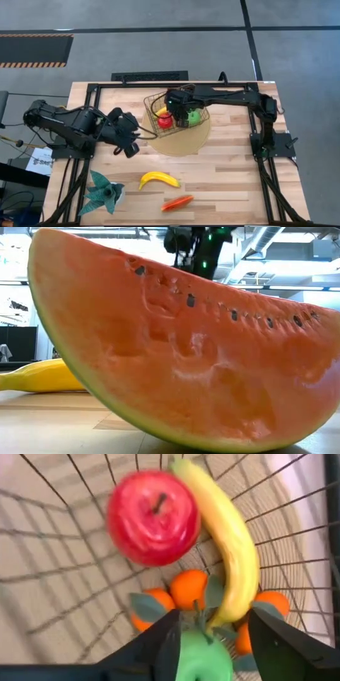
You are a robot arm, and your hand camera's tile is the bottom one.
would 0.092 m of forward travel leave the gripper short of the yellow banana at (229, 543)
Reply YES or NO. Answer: YES
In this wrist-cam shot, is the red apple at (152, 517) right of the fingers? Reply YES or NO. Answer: NO
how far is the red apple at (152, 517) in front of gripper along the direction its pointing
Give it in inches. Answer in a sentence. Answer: Measured along the approach axis, the fingertips are short of the red apple at (152, 517) by 3.0 in.
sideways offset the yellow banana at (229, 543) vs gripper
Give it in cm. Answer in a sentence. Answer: The TCP must translate sideways to align with the yellow banana at (229, 543), by 2.2 cm right.
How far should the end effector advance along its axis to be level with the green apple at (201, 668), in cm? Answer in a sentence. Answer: The gripper's remaining advance to be level with the green apple at (201, 668) is 5.6 cm.
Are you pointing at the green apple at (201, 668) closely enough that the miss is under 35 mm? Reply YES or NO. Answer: NO
